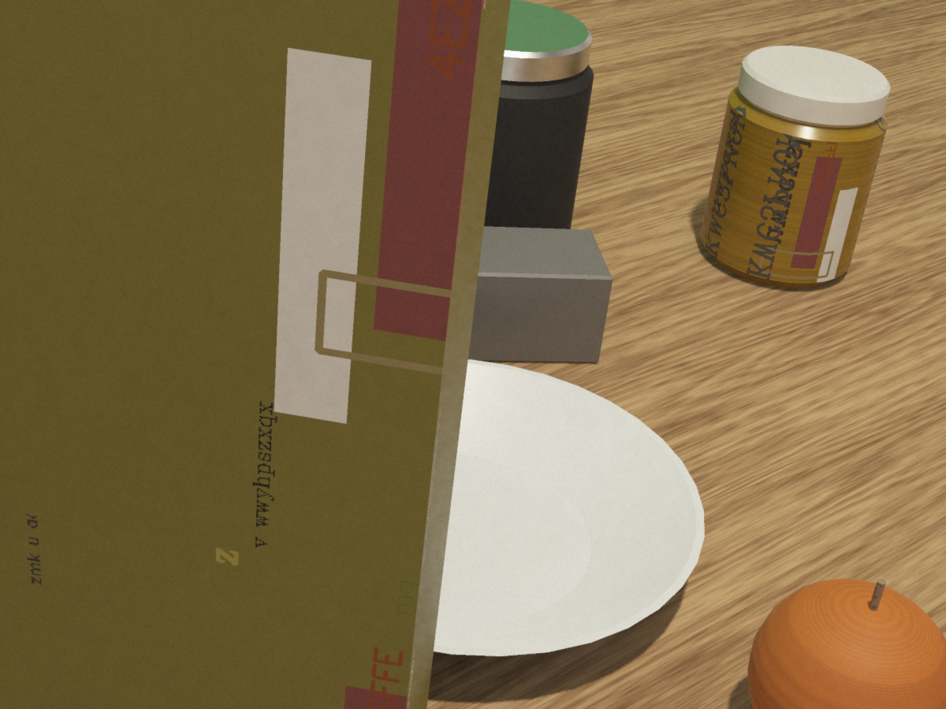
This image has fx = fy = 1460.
the jar located at (795,165) farther than the point at (42,574) by = 33cm
distance the jar located at (795,165) to the point at (153,589) = 43cm
further back: the point at (348,659) or the point at (464,76) = the point at (348,659)
the point at (466,187) camera range = 29cm
